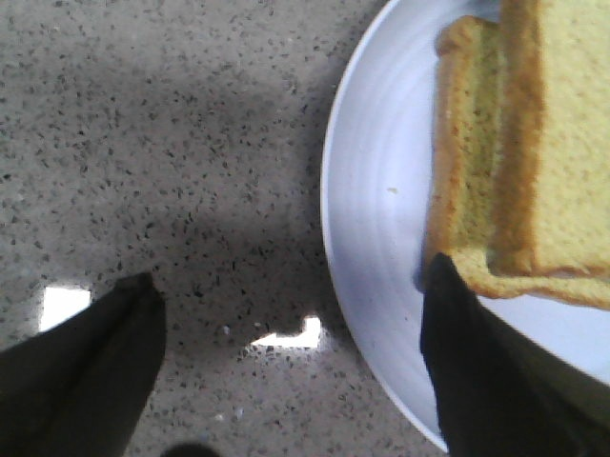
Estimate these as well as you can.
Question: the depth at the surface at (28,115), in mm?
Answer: Somewhere near 179 mm.

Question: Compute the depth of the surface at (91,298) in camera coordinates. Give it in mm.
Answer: 179 mm from the camera.

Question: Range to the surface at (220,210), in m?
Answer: It's 0.191 m away.

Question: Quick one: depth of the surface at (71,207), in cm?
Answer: That's 18.0 cm.

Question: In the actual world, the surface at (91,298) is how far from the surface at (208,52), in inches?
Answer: Roughly 4.3 in in a straight line.

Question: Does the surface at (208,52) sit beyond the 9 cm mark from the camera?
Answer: yes

